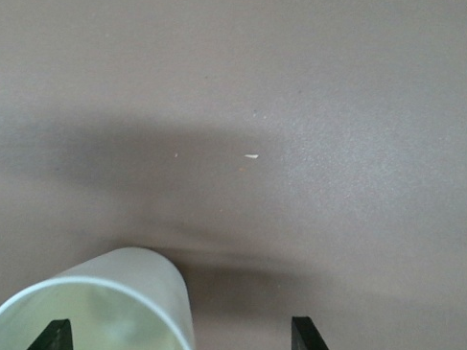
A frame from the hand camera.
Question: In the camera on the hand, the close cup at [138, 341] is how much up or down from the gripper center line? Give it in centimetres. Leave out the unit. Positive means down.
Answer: 2.6

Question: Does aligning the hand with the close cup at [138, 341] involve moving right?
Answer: No.

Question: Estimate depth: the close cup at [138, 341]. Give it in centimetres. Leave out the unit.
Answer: 19.8

